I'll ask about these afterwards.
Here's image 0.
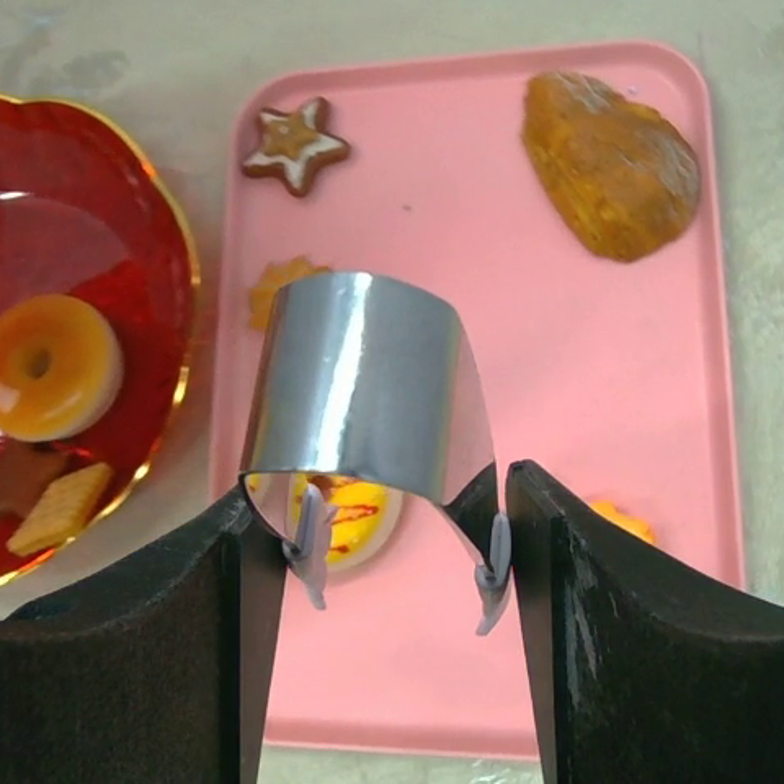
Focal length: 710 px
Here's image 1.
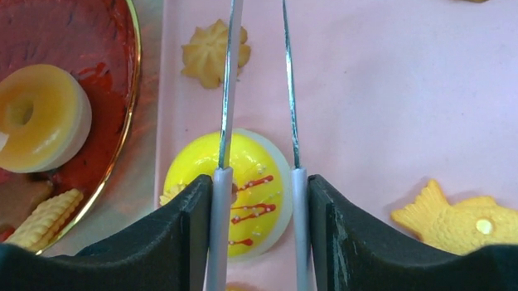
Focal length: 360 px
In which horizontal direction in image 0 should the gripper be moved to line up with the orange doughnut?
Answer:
Left.
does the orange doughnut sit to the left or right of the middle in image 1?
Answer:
Left.
